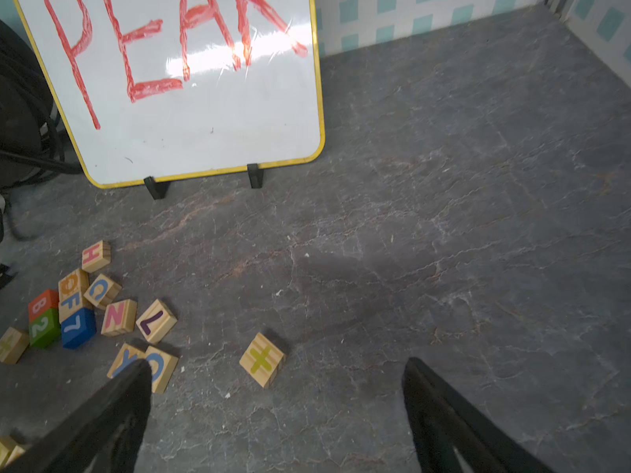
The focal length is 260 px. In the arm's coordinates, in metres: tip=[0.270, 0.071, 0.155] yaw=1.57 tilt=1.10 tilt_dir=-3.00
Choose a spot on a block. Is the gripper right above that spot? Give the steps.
Block: at (261, 358)
Going straight down, the gripper lands at: (326, 409)
Error right in the image ≈ -0.051 m
Error up in the image ≈ 0.034 m
Image right, in the arm's axes = (cos(yaw), sin(yaw)) = (cos(1.57), sin(1.57)) = (0.001, 1.000)
Image up, in the arm's axes = (-sin(yaw), cos(yaw)) = (-1.000, 0.001)
Move = error right * image right + error up * image up = -0.051 * (0.001, 1.000) + 0.034 * (-1.000, 0.001) = (-0.034, -0.051) m
Target = tip + move = (0.270, 0.071) + (-0.034, -0.051) = (0.236, 0.020) m
Distance to move = sqrt((-0.034)^2 + (-0.051)^2) = 0.061 m
Lined up (within 0.02 m)? 0.061 >= 0.02, so no
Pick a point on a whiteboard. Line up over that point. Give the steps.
Whiteboard: at (216, 109)
Going straight down, the gripper lands at: (326, 409)
Error right in the image ≈ -0.097 m
Error up in the image ≈ 0.287 m
Image right, in the arm's axes = (cos(yaw), sin(yaw)) = (cos(1.57), sin(1.57)) = (0.001, 1.000)
Image up, in the arm's axes = (-sin(yaw), cos(yaw)) = (-1.000, 0.001)
Move = error right * image right + error up * image up = -0.097 * (0.001, 1.000) + 0.287 * (-1.000, 0.001) = (-0.287, -0.097) m
Target = tip + move = (0.270, 0.071) + (-0.287, -0.097) = (-0.017, -0.026) m
Distance to move = sqrt((-0.287)^2 + (-0.097)^2) = 0.303 m
Lined up to begin with (within 0.02 m)? 0.303 >= 0.02, so no
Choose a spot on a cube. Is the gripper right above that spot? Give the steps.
Cube: at (79, 326)
Going straight down, the gripper lands at: (326, 409)
Error right in the image ≈ -0.265 m
Error up in the image ≈ 0.073 m
Image right, in the arm's axes = (cos(yaw), sin(yaw)) = (cos(1.57), sin(1.57)) = (0.001, 1.000)
Image up, in the arm's axes = (-sin(yaw), cos(yaw)) = (-1.000, 0.001)
Move = error right * image right + error up * image up = -0.265 * (0.001, 1.000) + 0.073 * (-1.000, 0.001) = (-0.073, -0.265) m
Target = tip + move = (0.270, 0.071) + (-0.073, -0.265) = (0.197, -0.194) m
Distance to move = sqrt((-0.073)^2 + (-0.265)^2) = 0.275 m
Lined up (within 0.02 m)? 0.275 >= 0.02, so no
